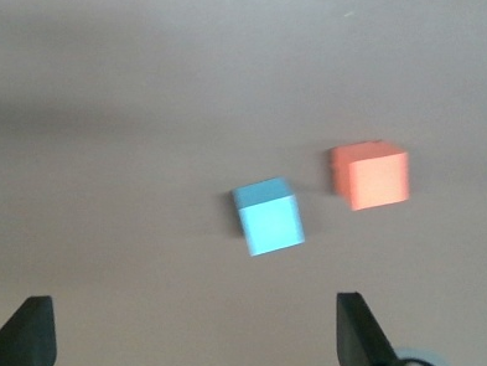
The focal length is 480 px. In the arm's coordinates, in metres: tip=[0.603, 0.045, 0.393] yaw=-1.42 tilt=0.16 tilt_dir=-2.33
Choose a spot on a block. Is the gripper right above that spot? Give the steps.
Block: pixel (265, 204)
Where the gripper would land: (180, 95)
Gap right in the image ≈ 0.090 m
Gap up in the image ≈ -0.115 m
Image right, in the arm's axes = (cos(yaw), sin(yaw)) = (cos(-1.42), sin(-1.42)) = (0.150, -0.989)
Image up, in the arm's axes = (-sin(yaw), cos(yaw)) = (0.989, 0.150)
Move = gap right × image right + gap up × image up = 0.090 × (0.150, -0.989) + (-0.115) × (0.989, 0.150) = (-0.100, -0.106) m
New position = tip + move = (0.603, 0.045) + (-0.100, -0.106) = (0.503, -0.061) m
Length of the move = √((-0.100)² + (-0.106)²) = 0.146 m
Lined up (within 0.02 m)? 0.146 ≥ 0.02, so no
